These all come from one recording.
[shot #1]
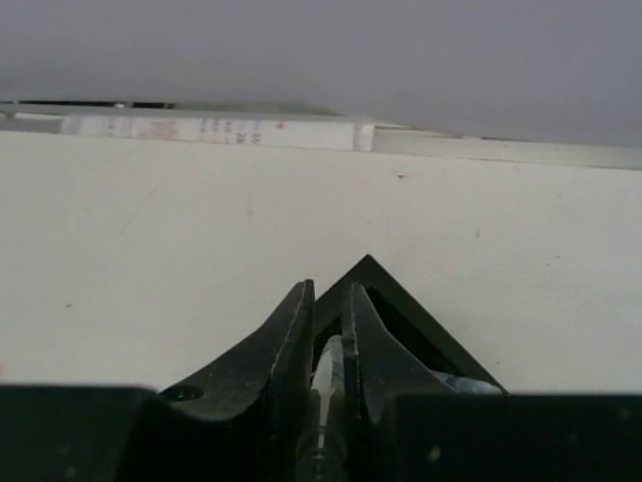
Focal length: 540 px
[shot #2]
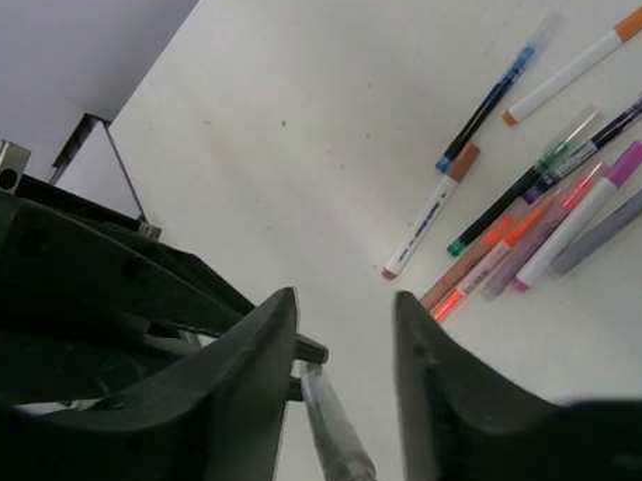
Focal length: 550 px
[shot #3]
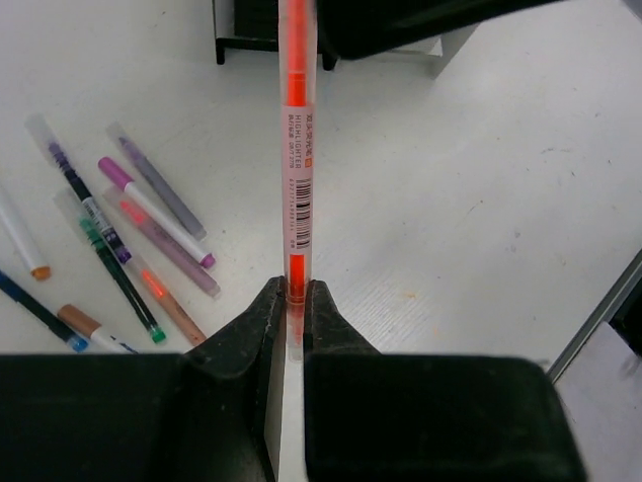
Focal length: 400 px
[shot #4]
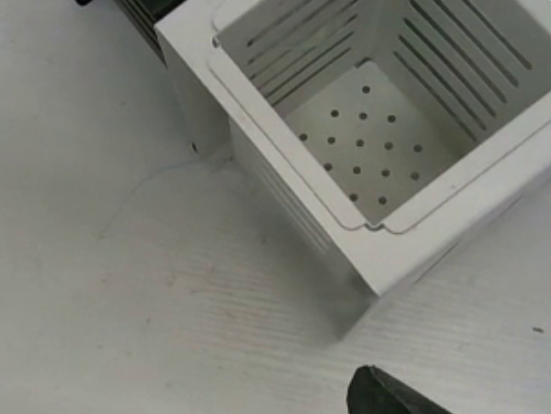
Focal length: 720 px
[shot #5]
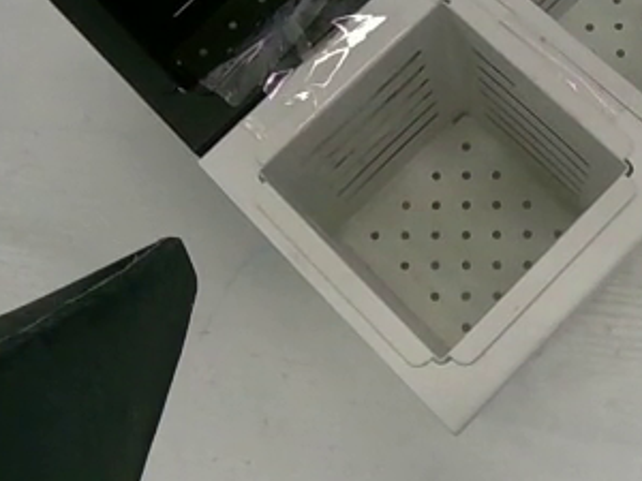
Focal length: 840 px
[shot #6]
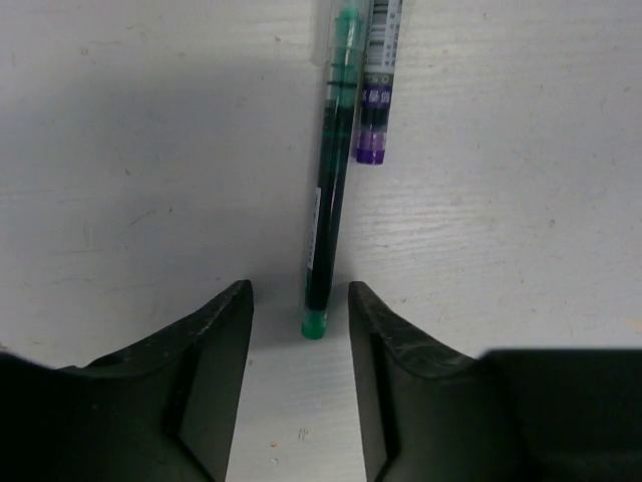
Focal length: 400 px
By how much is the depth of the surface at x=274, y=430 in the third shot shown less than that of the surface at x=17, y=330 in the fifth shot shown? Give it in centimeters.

2.1

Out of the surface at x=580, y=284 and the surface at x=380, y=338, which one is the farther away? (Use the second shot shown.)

surface at x=380, y=338

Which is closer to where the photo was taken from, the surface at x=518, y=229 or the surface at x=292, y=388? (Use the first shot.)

surface at x=292, y=388

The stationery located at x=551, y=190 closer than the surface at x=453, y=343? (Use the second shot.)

No.

